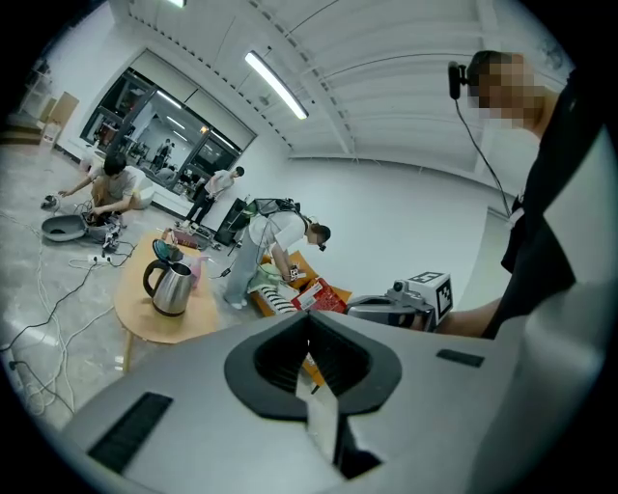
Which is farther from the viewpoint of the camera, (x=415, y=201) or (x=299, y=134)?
(x=299, y=134)

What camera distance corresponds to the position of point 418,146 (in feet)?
4.886

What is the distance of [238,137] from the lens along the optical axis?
2751mm

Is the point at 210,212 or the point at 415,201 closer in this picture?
the point at 415,201

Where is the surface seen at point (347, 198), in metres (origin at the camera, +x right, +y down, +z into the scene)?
(0.629, -0.711, 2.225)

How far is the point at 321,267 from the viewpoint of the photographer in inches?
81.98

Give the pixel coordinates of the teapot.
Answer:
(171, 288)

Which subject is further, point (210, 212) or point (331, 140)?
point (210, 212)

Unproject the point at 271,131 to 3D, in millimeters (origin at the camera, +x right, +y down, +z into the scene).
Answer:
(-885, -2744, 3022)

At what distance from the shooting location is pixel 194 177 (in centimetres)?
258.5

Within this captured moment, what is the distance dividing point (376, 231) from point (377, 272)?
1.794 feet

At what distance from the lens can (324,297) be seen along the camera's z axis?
19.9 cm

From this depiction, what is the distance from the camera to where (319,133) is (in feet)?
8.026

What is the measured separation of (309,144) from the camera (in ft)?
9.637

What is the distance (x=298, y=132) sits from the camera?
2.727 metres

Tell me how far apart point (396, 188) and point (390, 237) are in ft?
2.437

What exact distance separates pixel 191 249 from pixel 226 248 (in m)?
1.894

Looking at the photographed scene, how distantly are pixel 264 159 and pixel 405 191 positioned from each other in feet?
10.228
